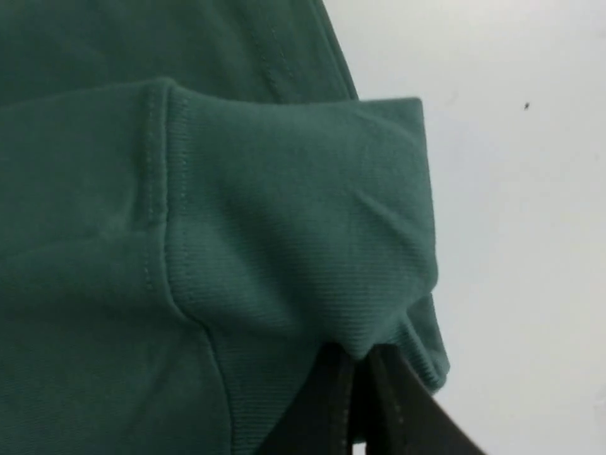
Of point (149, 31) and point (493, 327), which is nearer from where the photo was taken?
point (149, 31)

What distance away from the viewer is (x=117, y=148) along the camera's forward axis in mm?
166

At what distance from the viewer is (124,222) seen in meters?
0.161

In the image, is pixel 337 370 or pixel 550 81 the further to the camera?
pixel 550 81

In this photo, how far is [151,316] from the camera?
159 millimetres

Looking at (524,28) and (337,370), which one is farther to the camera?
(524,28)

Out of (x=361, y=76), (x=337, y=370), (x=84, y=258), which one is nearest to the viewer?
(x=337, y=370)

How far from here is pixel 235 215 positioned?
0.499ft

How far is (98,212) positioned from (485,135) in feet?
0.458

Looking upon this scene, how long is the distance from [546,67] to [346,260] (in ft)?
0.443

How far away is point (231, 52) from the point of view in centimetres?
18.1

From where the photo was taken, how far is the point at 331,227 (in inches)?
5.44

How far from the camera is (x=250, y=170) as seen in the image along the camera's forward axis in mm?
151

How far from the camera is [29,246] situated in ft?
0.541

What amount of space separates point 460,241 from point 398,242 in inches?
3.70

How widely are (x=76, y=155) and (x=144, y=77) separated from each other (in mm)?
31

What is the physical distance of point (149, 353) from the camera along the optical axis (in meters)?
0.162

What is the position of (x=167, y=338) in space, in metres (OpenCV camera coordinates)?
(-0.037, 0.031, 0.160)

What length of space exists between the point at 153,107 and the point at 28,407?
0.093 m

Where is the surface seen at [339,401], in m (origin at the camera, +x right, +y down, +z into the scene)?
(0.006, 0.027, 0.090)

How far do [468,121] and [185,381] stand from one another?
13.6 centimetres

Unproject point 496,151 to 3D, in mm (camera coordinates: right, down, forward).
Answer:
(74, -29, 217)

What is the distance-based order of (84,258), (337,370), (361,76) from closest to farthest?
(337,370) → (84,258) → (361,76)
